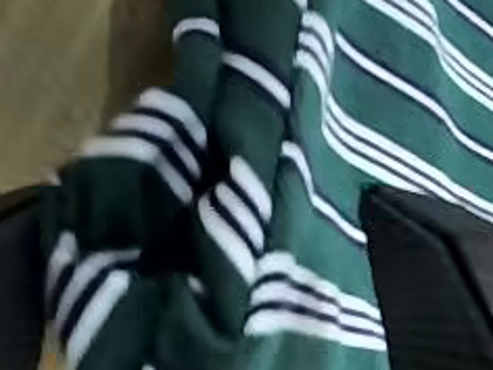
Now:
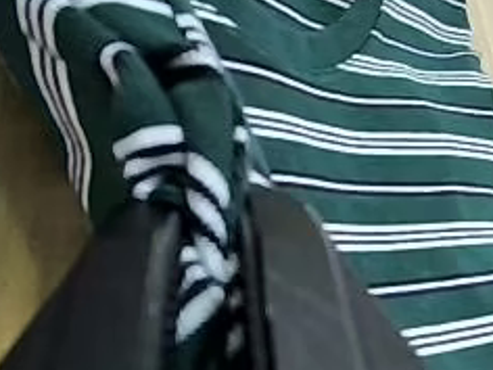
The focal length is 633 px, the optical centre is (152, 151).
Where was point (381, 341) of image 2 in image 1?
on the gripper
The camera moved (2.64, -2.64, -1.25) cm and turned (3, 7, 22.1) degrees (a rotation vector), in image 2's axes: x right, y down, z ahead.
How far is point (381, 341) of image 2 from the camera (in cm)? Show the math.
Match in image 1: it moves with the camera, so can't triangulate
Estimated depth ≈ 6.6 cm
